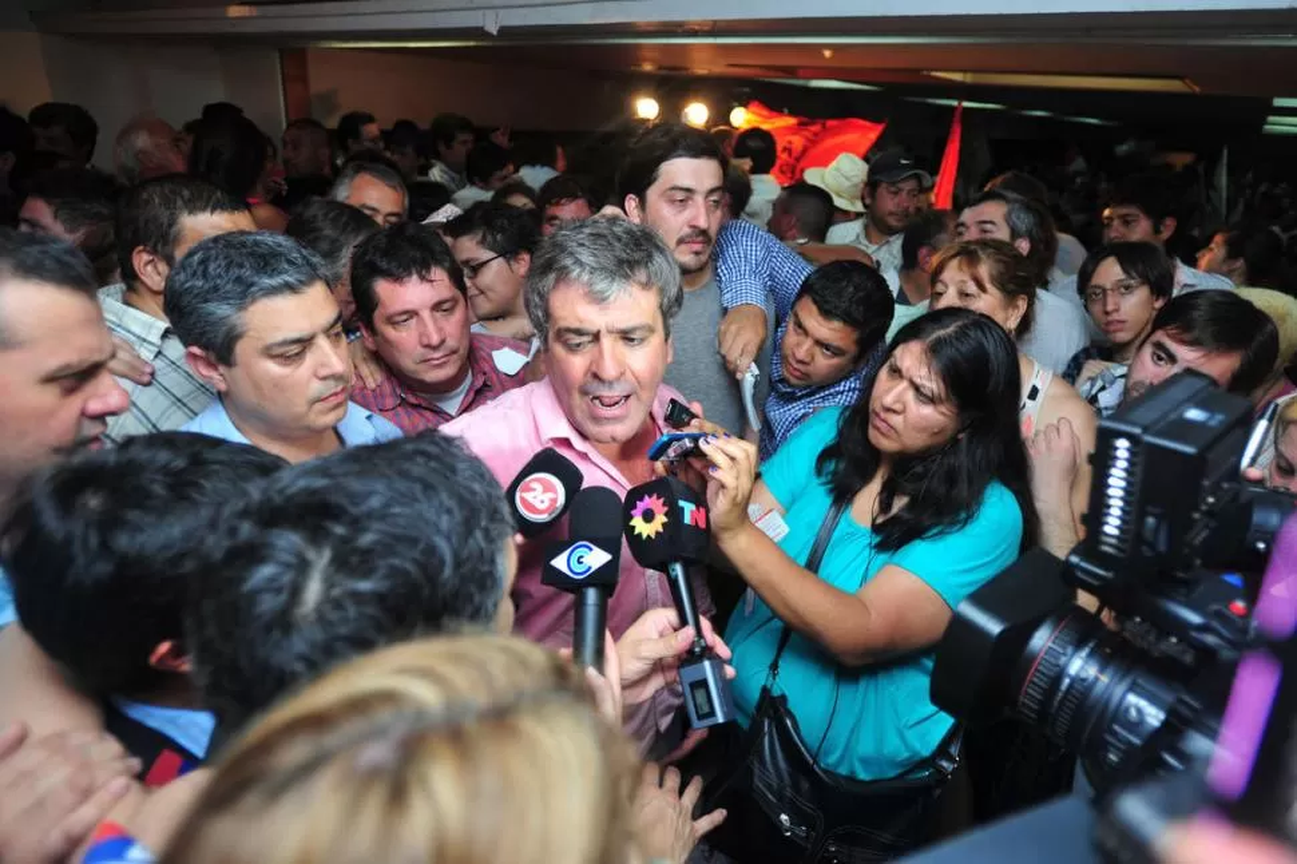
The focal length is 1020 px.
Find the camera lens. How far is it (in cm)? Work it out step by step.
Position in the image: (1090, 689)
Edge pixels: (1031, 637), (1146, 741)
Size in pixels = √((1146 − 1031)² + (741 − 637)²) = 155 px
Real size ≈ 11.5 cm
Depth = focal length × real size / size in pixels = 1020 × 11.5 / 155 = 75.7 cm
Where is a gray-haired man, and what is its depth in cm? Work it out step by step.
Position in the image: (590, 407)
Edge pixels: (598, 218), (630, 728)
Size in pixels = √((630 − 598)² + (728 − 218)²) = 511 px
Real size ≈ 57.4 cm
Depth = focal length × real size / size in pixels = 1020 × 57.4 / 511 = 114.6 cm
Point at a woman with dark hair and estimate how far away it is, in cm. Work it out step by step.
Position in the image: (879, 546)
Edge pixels: (802, 738), (963, 313)
Size in pixels = √((963 − 802)² + (738 − 313)²) = 454 px
Real size ≈ 51.2 cm
Depth = focal length × real size / size in pixels = 1020 × 51.2 / 454 = 115.0 cm
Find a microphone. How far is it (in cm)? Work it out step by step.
Position in the image: (673, 553)
Edge pixels: (654, 480), (716, 724)
Size in pixels = √((716 − 654)² + (724 − 480)²) = 252 px
Real size ≈ 23.3 cm
Depth = focal length × real size / size in pixels = 1020 × 23.3 / 252 = 94.3 cm
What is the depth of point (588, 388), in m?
1.133
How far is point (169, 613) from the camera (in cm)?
74.2
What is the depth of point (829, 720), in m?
1.122
